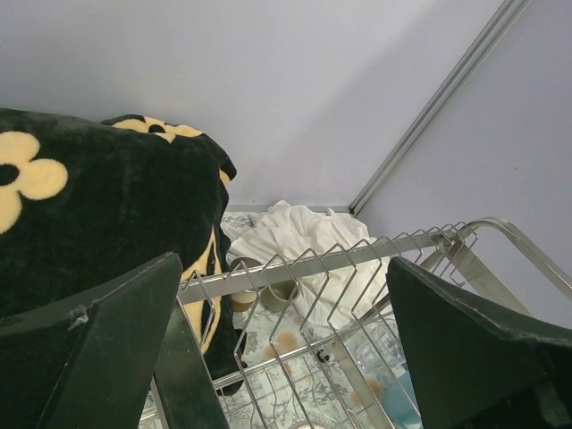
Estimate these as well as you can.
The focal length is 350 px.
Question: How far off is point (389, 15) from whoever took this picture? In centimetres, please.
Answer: About 63.6 cm from the camera.

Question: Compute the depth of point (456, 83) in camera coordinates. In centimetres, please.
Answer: 81.6 cm or so.

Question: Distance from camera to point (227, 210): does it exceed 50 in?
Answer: No

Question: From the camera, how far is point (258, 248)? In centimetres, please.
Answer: Close to 75.3 cm.

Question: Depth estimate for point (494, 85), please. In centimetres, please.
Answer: Somewhere near 75.8 cm.

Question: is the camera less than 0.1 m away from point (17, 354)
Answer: Yes

